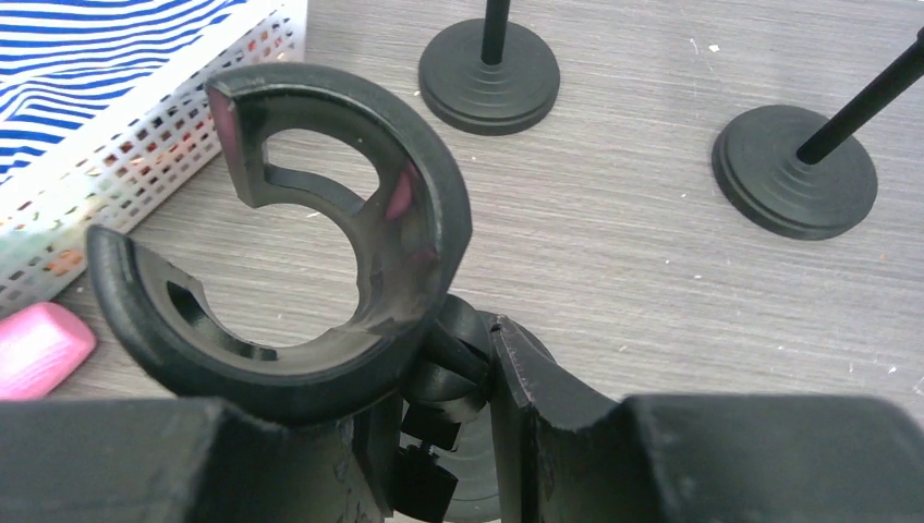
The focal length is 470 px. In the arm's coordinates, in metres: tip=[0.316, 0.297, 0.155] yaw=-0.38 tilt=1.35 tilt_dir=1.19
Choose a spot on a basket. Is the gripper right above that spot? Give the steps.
Basket: pixel (97, 180)
Where the gripper would land: (446, 324)
Error right in the image: about -0.185 m
Error up in the image: about 0.102 m
Image right, in the arm's axes = (cos(yaw), sin(yaw)) = (cos(-0.38), sin(-0.38)) = (0.929, -0.371)
Image up, in the arm's axes = (-sin(yaw), cos(yaw)) = (0.371, 0.929)
Move = error right * image right + error up * image up = -0.185 * (0.929, -0.371) + 0.102 * (0.371, 0.929) = (-0.134, 0.163) m
Goal = tip + move = (0.316, 0.297) + (-0.134, 0.163) = (0.182, 0.460) m
Length of the move = sqrt((-0.134)^2 + 0.163^2) = 0.211 m
Lined up (within 0.02 m)? 0.211 >= 0.02, so no
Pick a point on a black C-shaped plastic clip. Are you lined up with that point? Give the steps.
Black C-shaped plastic clip: pixel (313, 381)
Where the gripper would land: (446, 324)
Error right in the image: about -0.018 m
Error up in the image: about -0.038 m
Image right, in the arm's axes = (cos(yaw), sin(yaw)) = (cos(-0.38), sin(-0.38)) = (0.929, -0.371)
Image up, in the arm's axes = (-sin(yaw), cos(yaw)) = (0.371, 0.929)
Move = error right * image right + error up * image up = -0.018 * (0.929, -0.371) + (-0.038) * (0.371, 0.929) = (-0.031, -0.029) m
Goal = tip + move = (0.316, 0.297) + (-0.031, -0.029) = (0.285, 0.268) m
Length of the move = sqrt((-0.031)^2 + (-0.029)^2) = 0.042 m
Lined up (within 0.02 m)? 0.042 >= 0.02, so no
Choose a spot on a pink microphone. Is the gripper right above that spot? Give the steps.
Pink microphone: pixel (46, 338)
Where the gripper would land: (446, 324)
Error right in the image: about -0.207 m
Error up in the image: about 0.026 m (measured in the arm's xy plane; from this camera angle, the point appears below the landing spot)
Image right, in the arm's axes = (cos(yaw), sin(yaw)) = (cos(-0.38), sin(-0.38)) = (0.929, -0.371)
Image up, in the arm's axes = (-sin(yaw), cos(yaw)) = (0.371, 0.929)
Move = error right * image right + error up * image up = -0.207 * (0.929, -0.371) + 0.026 * (0.371, 0.929) = (-0.183, 0.101) m
Goal = tip + move = (0.316, 0.297) + (-0.183, 0.101) = (0.133, 0.398) m
Length of the move = sqrt((-0.183)^2 + 0.101^2) = 0.209 m
Lined up (within 0.02 m)? 0.209 >= 0.02, so no
